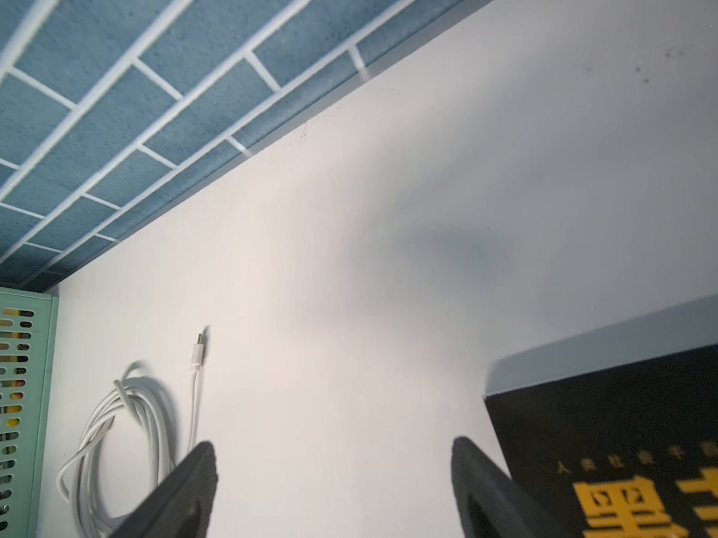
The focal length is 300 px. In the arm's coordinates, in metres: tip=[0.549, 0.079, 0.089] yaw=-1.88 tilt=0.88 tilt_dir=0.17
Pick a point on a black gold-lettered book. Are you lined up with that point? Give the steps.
Black gold-lettered book: pixel (636, 442)
Going straight down, the gripper lands at: (394, 420)
Gap right in the image ≈ 0.090 m
Gap up in the image ≈ 0.000 m
Image right, in the arm's axes = (cos(yaw), sin(yaw)) = (cos(-1.88), sin(-1.88)) = (-0.304, -0.953)
Image up, in the arm's axes = (-sin(yaw), cos(yaw)) = (0.953, -0.304)
Move = gap right · image right + gap up · image up = 0.090 · (-0.304, -0.953) + 0.000 · (0.953, -0.304) = (-0.027, -0.086) m
New position = tip + move = (0.549, 0.079) + (-0.027, -0.086) = (0.522, -0.007) m
Length of the move = √((-0.027)² + (-0.086)²) = 0.090 m
Lined up (within 0.02 m)? 0.090 ≥ 0.02, so no
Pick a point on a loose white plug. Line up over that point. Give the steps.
Loose white plug: pixel (198, 346)
Going straight down, the gripper lands at: (394, 420)
Gap right in the image ≈ -0.152 m
Gap up in the image ≈ 0.039 m
Image right, in the arm's axes = (cos(yaw), sin(yaw)) = (cos(-1.88), sin(-1.88)) = (-0.304, -0.953)
Image up, in the arm's axes = (-sin(yaw), cos(yaw)) = (0.953, -0.304)
Move = gap right · image right + gap up · image up = -0.152 · (-0.304, -0.953) + 0.039 · (0.953, -0.304) = (0.083, 0.133) m
New position = tip + move = (0.549, 0.079) + (0.083, 0.133) = (0.632, 0.212) m
Length of the move = √(0.083² + 0.133²) = 0.157 m
Lined up before the move (within 0.02 m)? 0.157 ≥ 0.02, so no
